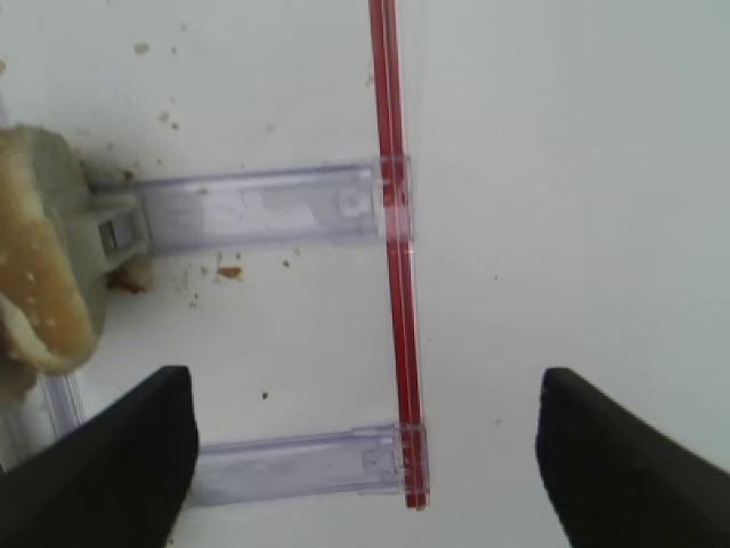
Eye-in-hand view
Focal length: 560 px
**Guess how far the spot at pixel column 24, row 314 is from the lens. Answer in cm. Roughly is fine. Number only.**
17

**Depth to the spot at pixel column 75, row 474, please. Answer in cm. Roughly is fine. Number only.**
8

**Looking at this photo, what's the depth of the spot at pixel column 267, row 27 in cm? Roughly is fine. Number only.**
22

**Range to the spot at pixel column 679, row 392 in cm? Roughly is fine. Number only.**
28

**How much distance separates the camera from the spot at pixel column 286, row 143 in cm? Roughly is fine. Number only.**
24

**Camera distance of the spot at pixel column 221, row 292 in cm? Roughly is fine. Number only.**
26

